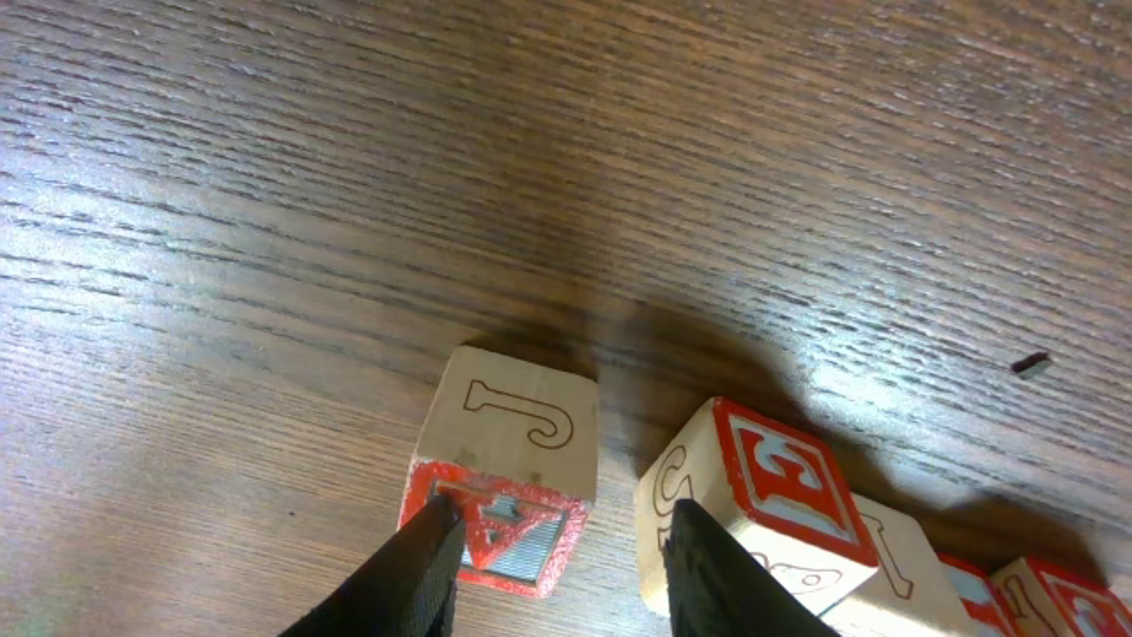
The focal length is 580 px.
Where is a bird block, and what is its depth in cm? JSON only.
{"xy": [504, 453], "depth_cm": 9.3}
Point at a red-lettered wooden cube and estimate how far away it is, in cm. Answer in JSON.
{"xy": [1063, 607], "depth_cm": 12.3}
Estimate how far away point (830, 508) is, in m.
0.101
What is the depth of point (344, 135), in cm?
9.2
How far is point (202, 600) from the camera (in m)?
0.170
